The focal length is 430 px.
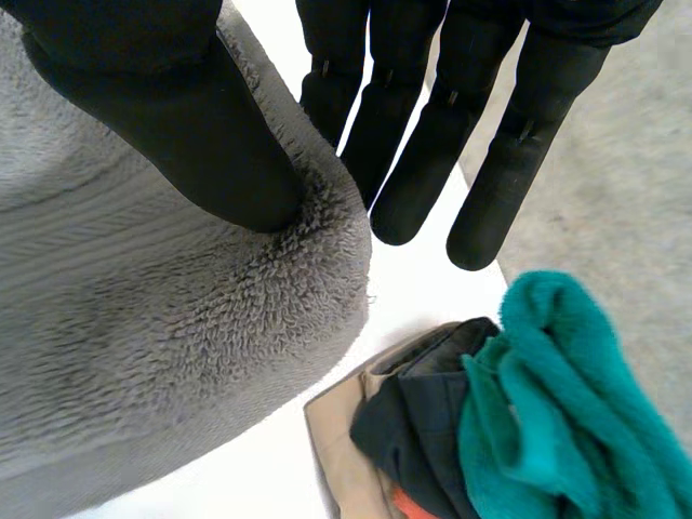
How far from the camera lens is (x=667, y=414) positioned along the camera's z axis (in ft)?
1.903

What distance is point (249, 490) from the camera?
27.7cm

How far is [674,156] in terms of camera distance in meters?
0.505

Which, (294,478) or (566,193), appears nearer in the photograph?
(294,478)

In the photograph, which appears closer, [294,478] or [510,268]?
[294,478]

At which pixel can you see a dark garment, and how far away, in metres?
[416, 423], 0.276 metres

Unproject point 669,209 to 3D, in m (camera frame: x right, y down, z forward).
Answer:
(0.404, -0.058, 0.520)

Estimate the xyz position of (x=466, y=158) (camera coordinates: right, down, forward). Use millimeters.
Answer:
(192, -151, 658)

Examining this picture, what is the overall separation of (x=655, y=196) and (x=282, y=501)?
0.548m

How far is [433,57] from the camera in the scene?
2.133 ft

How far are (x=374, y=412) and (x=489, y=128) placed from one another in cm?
48.2

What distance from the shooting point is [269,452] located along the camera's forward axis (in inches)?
11.60

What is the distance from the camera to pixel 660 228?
0.532m

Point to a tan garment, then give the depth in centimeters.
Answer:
(338, 443), 30.9 centimeters

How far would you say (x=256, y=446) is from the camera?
0.289 metres

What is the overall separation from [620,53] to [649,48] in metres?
0.028

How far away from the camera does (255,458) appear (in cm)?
28.6

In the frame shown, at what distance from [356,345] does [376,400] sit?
82mm
